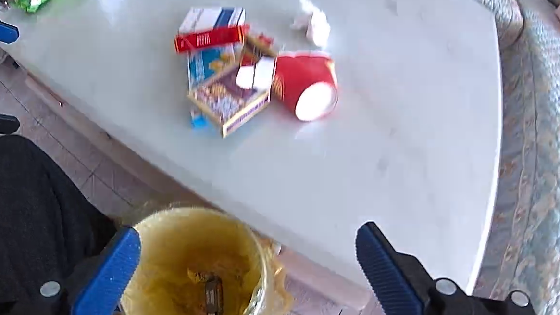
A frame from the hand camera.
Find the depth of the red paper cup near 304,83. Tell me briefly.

292mm.

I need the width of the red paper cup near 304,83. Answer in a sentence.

I'd estimate 69mm.

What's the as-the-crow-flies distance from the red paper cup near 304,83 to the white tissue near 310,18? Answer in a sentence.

It's about 135mm.

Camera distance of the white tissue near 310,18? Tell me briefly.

Estimated at 367mm.

